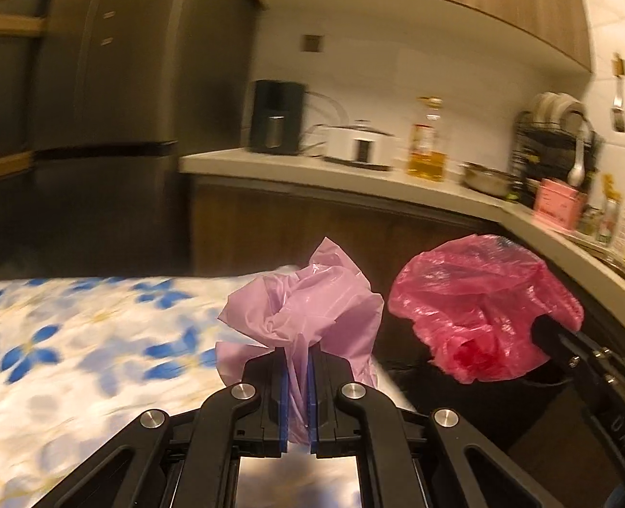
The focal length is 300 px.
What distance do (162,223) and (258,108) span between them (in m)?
0.58

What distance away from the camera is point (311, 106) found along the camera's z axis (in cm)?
122.6

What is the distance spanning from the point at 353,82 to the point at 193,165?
827 millimetres

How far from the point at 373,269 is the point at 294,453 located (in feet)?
2.38

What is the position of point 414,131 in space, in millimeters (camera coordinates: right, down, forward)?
(409, -485, 1063)

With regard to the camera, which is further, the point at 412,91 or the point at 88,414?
the point at 412,91

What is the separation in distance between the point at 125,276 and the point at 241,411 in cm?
98.7

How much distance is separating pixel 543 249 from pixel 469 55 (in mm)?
1097

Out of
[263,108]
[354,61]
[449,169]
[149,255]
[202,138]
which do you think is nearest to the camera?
[149,255]

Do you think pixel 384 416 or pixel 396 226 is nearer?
pixel 384 416

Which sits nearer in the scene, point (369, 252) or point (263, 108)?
point (369, 252)

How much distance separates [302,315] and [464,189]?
1099 mm

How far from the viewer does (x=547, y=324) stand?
12.1 centimetres

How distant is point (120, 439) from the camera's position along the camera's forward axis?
5.0 cm

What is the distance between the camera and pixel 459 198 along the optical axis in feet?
2.54

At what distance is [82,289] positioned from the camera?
0.36 m

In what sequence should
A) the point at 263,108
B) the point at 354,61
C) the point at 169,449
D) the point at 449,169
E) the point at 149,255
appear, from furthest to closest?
1. the point at 449,169
2. the point at 354,61
3. the point at 263,108
4. the point at 149,255
5. the point at 169,449

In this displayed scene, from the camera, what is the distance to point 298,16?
3.524 feet

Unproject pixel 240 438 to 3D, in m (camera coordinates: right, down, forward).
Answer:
(-0.018, 0.047, 0.064)

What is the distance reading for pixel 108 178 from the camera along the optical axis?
731 millimetres

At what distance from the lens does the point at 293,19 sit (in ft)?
3.55

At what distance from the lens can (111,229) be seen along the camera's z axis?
2.603 feet

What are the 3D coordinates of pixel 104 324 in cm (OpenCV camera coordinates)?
(-26.3, 8.8, 30.4)
